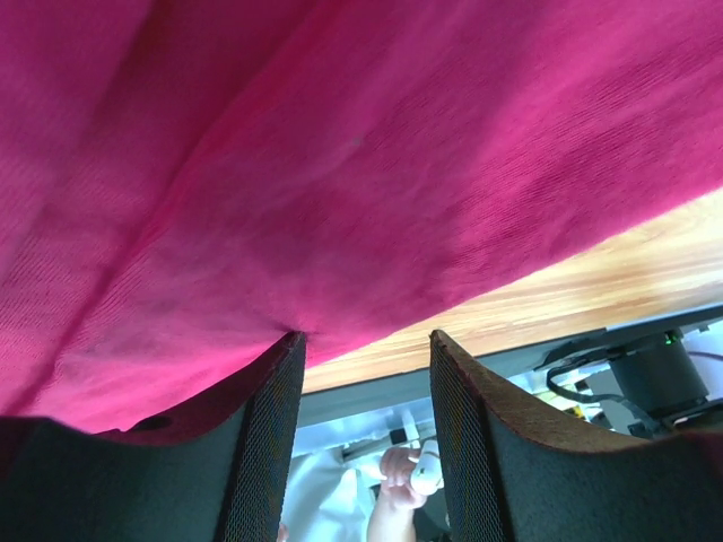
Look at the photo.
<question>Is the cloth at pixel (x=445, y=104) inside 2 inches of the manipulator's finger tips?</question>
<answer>No.</answer>
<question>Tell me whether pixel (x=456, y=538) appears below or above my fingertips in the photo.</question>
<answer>Below.</answer>
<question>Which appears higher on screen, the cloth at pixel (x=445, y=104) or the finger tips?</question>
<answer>The cloth at pixel (x=445, y=104).</answer>
